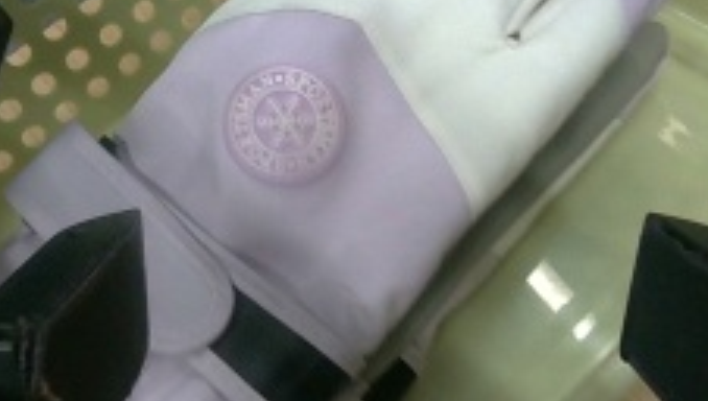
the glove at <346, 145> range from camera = 0.168 m
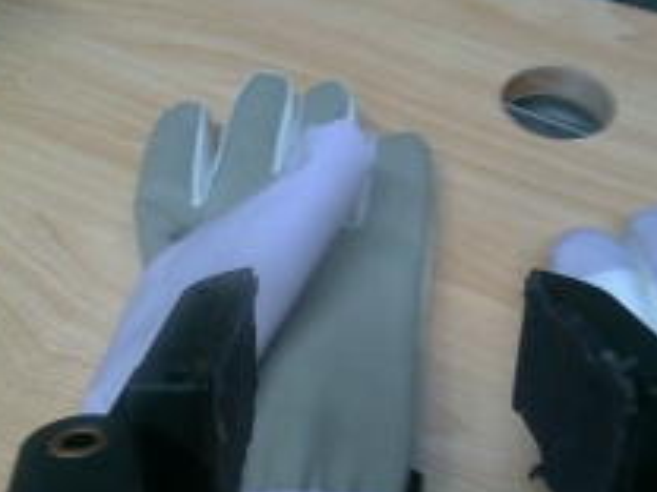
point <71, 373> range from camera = 0.238 m
